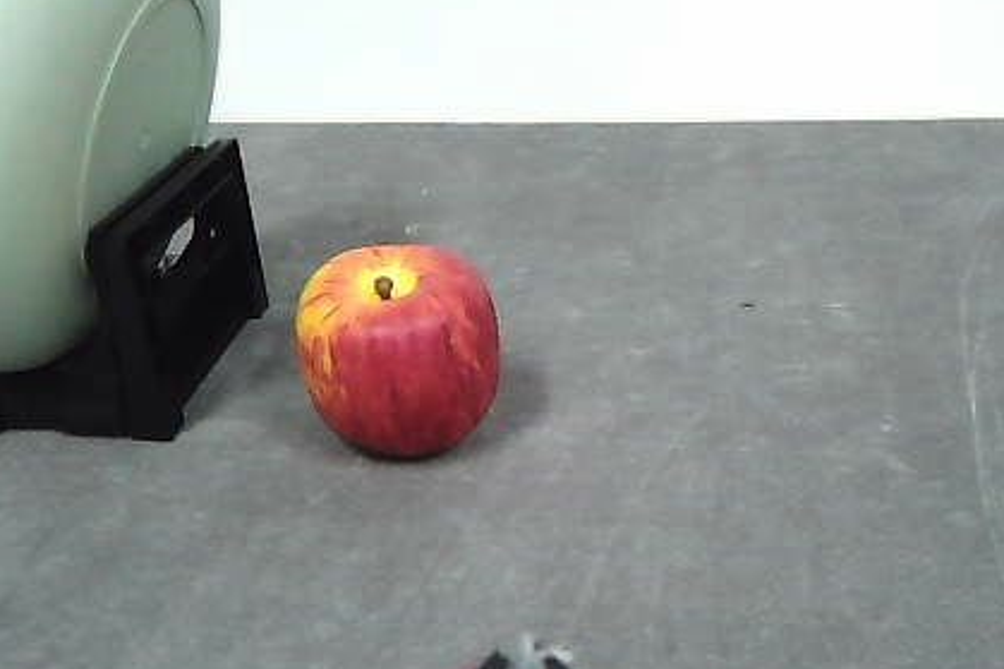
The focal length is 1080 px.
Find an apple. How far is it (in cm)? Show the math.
Location: (396, 320)
Endpoints: (397, 245), (397, 456)
Span in pixels = 456 - 245 = 211 px
Real span ~ 7.4 cm
Depth = focal length * real span / span in pixels = 1080 * 7.4 / 211 = 37.9 cm
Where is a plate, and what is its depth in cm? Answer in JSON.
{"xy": [80, 75], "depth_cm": 32.9}
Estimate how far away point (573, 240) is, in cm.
54.9
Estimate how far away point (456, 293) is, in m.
0.358
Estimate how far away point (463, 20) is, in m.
0.692
